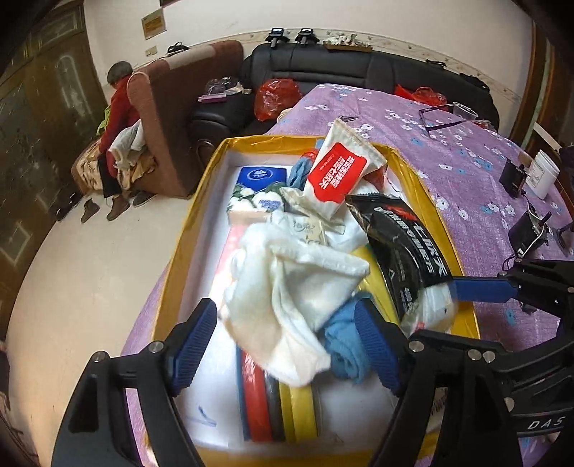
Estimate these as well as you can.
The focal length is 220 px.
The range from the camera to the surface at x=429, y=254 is 12.4cm.
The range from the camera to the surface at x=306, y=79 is 114.9cm.
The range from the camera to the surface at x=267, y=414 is 10.5cm.
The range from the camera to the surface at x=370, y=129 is 34.7cm.
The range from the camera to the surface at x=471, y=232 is 21.4cm.
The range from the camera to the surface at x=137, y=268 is 109.3cm.
